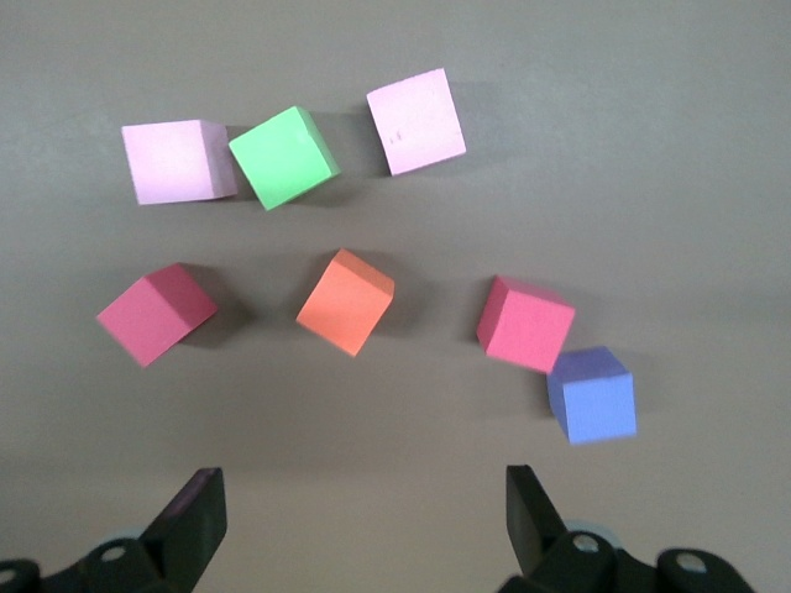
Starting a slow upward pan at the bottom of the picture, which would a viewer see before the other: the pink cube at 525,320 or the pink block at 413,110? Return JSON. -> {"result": "the pink cube"}
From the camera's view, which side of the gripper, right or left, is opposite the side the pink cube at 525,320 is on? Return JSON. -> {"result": "left"}
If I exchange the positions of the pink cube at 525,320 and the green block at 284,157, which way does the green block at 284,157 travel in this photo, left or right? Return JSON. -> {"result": "right"}
